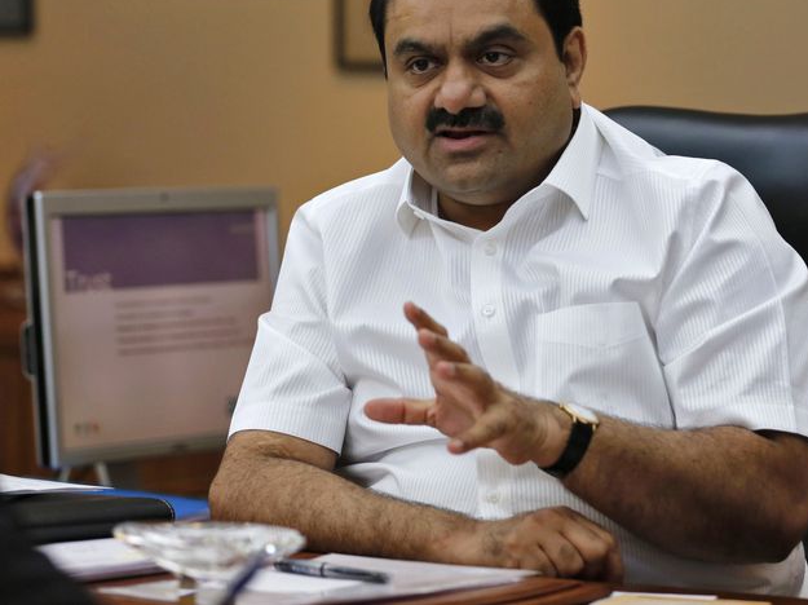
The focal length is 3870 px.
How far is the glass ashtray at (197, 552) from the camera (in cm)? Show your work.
Edge pixels: (115, 538), (304, 539)
Actual span across the view ≈ 16.5 cm
Span in pixels = sqrt((304 - 115)^2 + (539 - 538)^2) = 189 px
Distance = focal length * actual span / span in pixels = 3870 * 16.5 / 189 = 337.9 cm
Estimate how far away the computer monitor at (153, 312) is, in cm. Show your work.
Edge pixels: (151, 188), (151, 455)
Actual span across the view ≈ 31.1 cm
Span in pixels = 455 - 188 = 267 px
Distance = focal length * actual span / span in pixels = 3870 * 31.1 / 267 = 450.8 cm
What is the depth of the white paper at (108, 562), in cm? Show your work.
Edge pixels: (41, 547), (161, 571)
Actual span across the view ≈ 11.2 cm
Span in pixels = sqrt((161 - 41)^2 + (571 - 547)^2) = 122 px
Distance = focal length * actual span / span in pixels = 3870 * 11.2 / 122 = 355.3 cm
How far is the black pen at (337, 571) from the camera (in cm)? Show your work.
Edge pixels: (274, 563), (388, 579)
Actual span across the view ≈ 10.4 cm
Span in pixels = sqrt((388 - 274)^2 + (579 - 563)^2) = 115 px
Distance = focal length * actual span / span in pixels = 3870 * 10.4 / 115 = 350.0 cm
